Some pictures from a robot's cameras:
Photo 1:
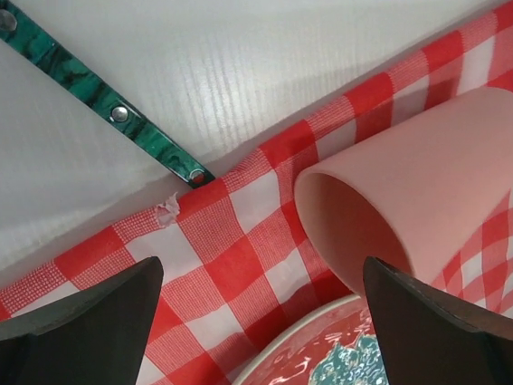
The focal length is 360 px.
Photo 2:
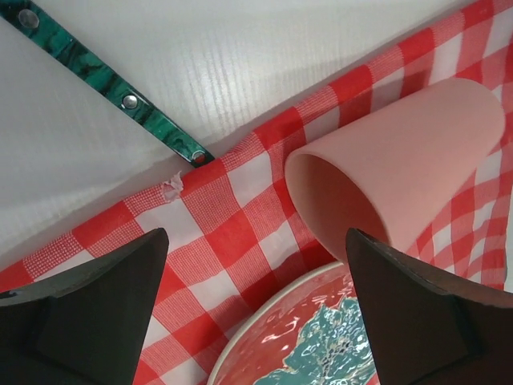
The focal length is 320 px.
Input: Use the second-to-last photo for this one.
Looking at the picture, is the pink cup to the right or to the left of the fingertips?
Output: right
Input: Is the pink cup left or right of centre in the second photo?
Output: right
